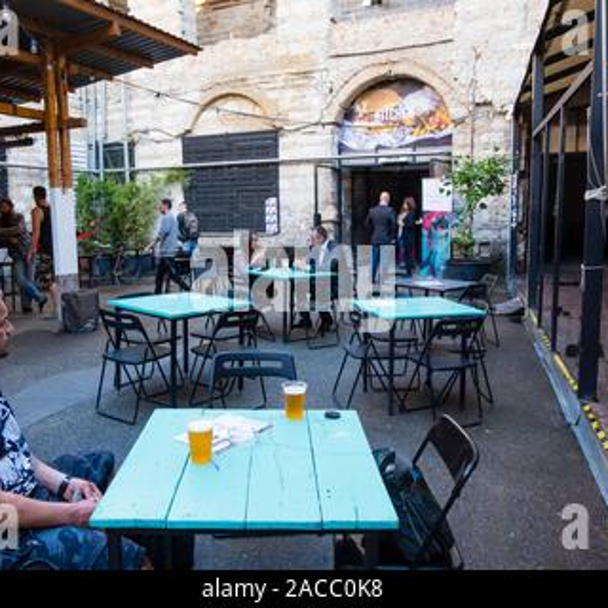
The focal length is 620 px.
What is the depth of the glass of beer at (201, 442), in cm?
210.9
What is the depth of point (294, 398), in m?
2.54
